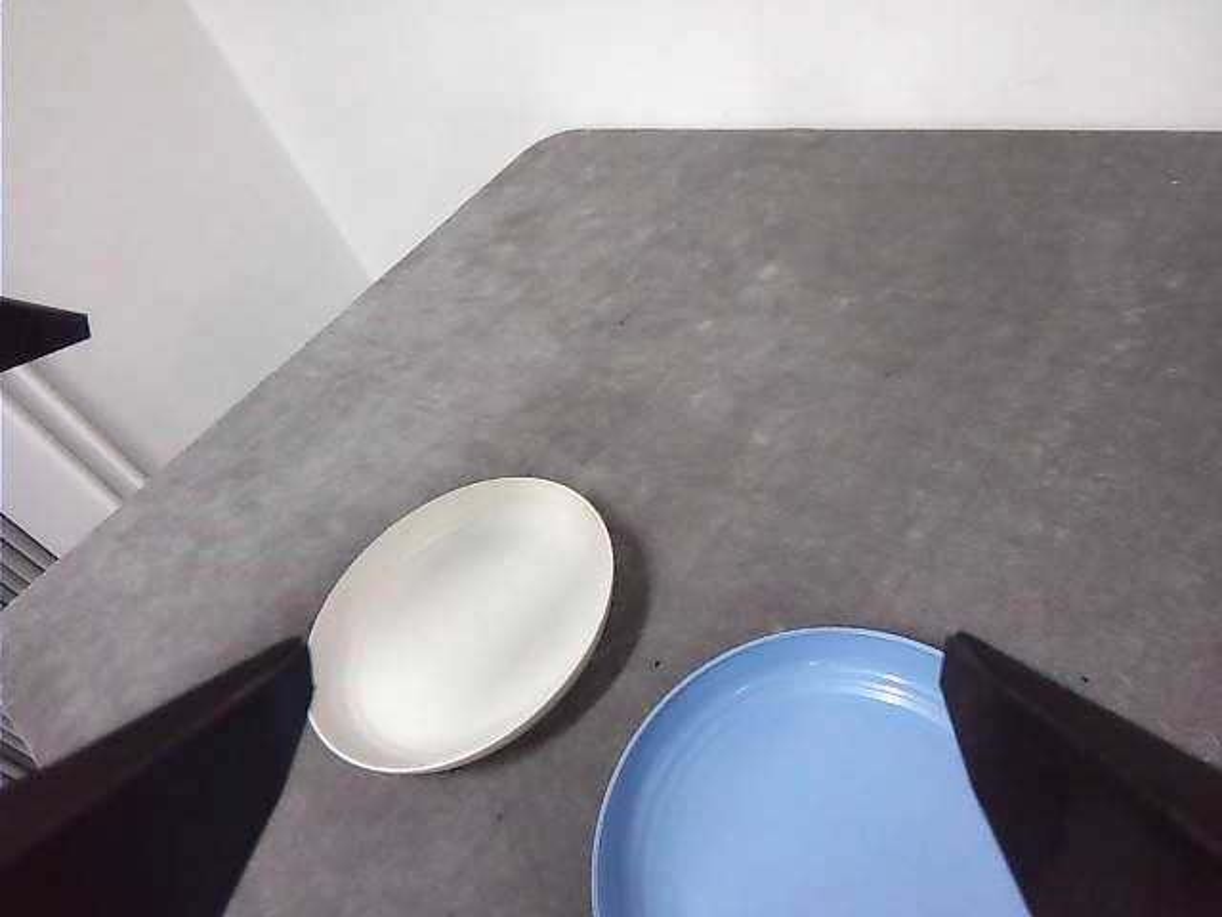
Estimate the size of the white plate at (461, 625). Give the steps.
Real size ≈ 19.6 cm
Edges: (334, 751), (584, 501)
Size in the image = √((584 − 334)² + (751 − 501)²) = 354 px
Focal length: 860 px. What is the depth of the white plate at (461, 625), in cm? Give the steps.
Distance from the camera = focal length × real size ÷ size in the image = 860 × 19.6 ÷ 354 = 47.6 cm
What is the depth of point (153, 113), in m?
1.230
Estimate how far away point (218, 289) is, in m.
1.375
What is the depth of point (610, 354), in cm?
66.9
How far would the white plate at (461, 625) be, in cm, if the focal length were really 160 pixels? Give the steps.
Distance from the camera = focal length × real size ÷ size in the image = 160 × 19.6 ÷ 354 = 8.9 cm
